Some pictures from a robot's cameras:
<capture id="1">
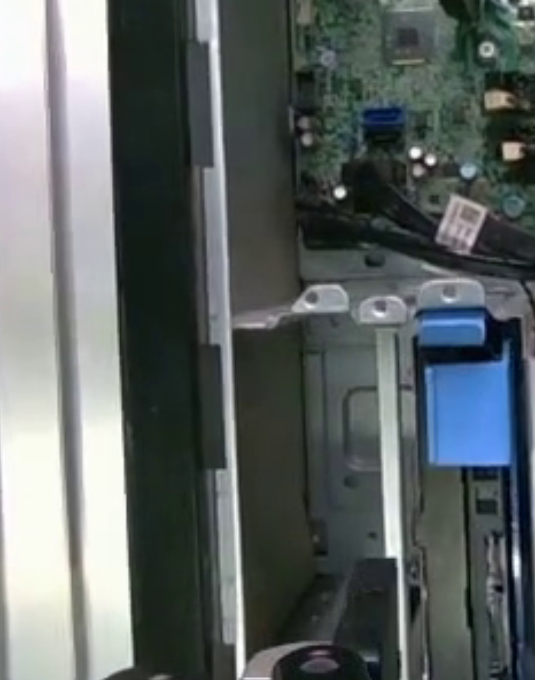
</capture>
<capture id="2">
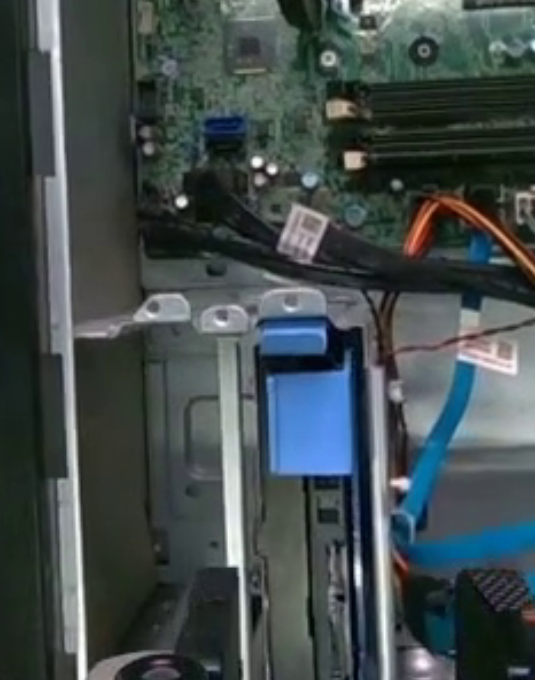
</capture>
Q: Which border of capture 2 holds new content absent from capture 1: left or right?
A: right
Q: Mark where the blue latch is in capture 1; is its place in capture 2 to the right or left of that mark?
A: left
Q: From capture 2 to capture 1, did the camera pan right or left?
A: left
